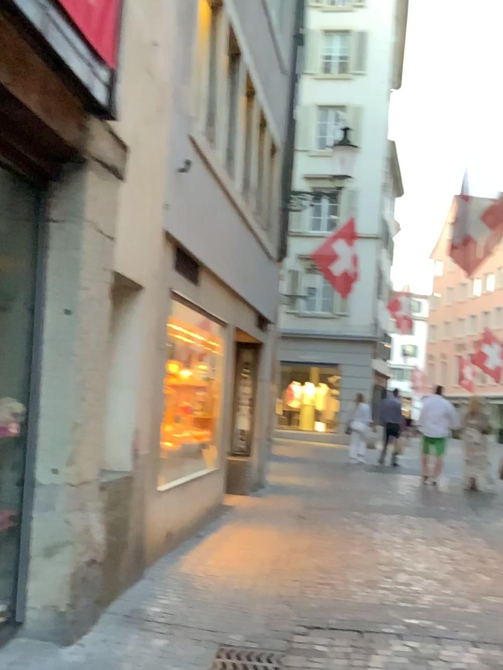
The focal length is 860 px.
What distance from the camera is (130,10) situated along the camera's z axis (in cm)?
466

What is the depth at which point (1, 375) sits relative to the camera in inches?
179

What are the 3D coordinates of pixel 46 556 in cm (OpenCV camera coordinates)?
(-110, 118, 450)

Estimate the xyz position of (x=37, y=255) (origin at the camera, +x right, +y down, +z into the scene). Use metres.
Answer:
(-1.14, -0.42, 4.59)

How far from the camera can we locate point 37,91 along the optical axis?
3.67 m

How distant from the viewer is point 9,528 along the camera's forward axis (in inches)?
170

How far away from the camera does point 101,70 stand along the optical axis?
409 centimetres

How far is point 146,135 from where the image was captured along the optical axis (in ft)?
16.4

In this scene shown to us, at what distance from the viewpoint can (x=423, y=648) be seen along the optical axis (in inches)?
192

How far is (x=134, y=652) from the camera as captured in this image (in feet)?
14.4

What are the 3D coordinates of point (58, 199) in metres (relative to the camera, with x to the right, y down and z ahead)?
(-1.03, -0.72, 4.59)

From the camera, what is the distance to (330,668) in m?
4.44
